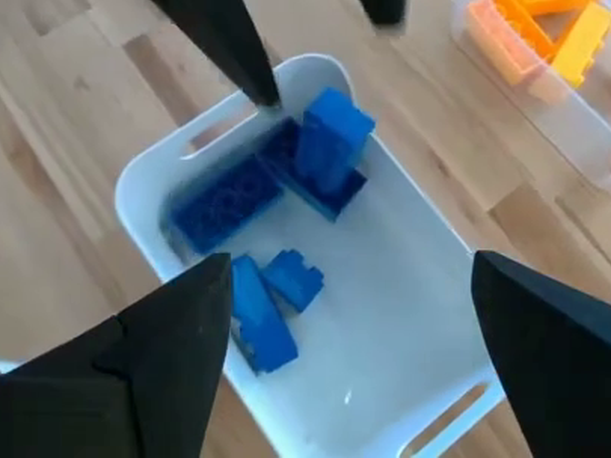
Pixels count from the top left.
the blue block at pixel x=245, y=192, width 1.3 in
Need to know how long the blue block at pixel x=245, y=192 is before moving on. 2.5 in
